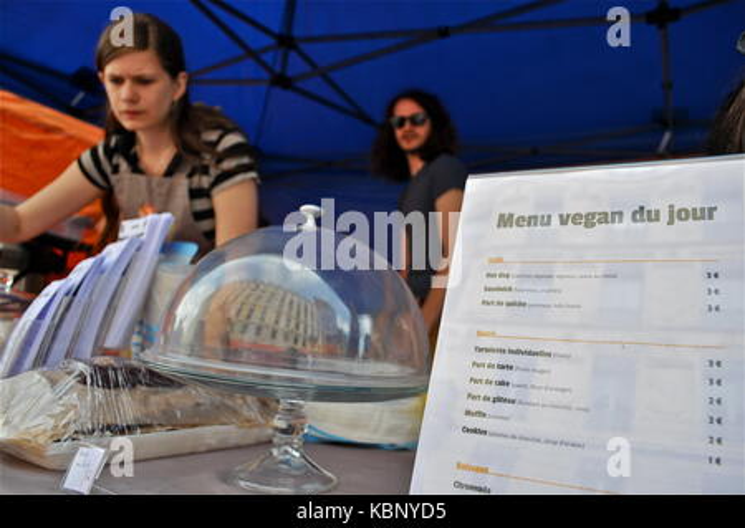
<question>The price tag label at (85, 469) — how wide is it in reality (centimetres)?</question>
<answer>3.3 cm.</answer>
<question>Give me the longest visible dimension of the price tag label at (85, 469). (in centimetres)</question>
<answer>5.9 cm.</answer>
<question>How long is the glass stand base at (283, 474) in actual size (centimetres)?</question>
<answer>12.5 cm.</answer>
